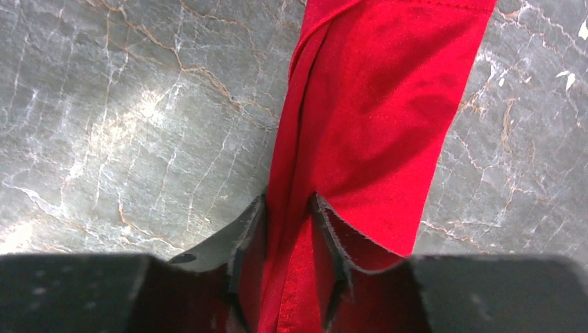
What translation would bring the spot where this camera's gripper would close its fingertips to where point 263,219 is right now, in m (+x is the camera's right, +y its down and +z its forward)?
(-0.011, 0.005, -0.022)

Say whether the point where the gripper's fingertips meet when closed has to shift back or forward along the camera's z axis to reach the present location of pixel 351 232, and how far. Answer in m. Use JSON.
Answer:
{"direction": "back", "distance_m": 0.052}

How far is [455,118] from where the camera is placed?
0.159 meters

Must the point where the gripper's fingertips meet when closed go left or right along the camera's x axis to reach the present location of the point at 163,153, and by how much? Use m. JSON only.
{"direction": "left", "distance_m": 0.059}

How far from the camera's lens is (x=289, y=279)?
0.163 meters

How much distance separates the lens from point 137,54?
129mm

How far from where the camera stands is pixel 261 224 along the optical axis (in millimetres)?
118

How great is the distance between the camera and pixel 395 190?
0.526 ft

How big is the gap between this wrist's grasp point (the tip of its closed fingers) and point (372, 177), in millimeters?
45

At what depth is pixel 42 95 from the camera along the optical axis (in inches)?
5.02

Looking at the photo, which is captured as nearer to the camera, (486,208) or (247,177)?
(247,177)

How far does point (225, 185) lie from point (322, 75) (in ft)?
0.231

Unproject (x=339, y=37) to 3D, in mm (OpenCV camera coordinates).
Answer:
(22, -60, 138)

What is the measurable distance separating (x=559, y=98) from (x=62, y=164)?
0.846 feet

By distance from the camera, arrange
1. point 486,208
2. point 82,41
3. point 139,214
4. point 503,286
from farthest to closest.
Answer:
point 486,208 → point 139,214 → point 82,41 → point 503,286

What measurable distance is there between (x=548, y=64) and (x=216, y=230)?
0.646 ft

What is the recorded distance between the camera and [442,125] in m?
0.156

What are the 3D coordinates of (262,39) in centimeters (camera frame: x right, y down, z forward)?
(-1.4, -5.8, 13.5)

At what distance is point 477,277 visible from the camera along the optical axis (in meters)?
0.033

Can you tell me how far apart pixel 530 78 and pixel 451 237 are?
0.098 meters

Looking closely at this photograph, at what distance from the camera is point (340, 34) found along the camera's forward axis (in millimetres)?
138

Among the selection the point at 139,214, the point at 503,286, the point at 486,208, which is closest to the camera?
the point at 503,286

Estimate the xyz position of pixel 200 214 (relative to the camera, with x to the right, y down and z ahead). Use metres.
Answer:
(-0.046, 0.023, 0.150)

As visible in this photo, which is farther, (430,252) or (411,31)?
(430,252)

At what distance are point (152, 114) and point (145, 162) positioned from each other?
23 millimetres

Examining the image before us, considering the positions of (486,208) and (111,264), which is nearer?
(111,264)

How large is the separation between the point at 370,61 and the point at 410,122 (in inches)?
1.46
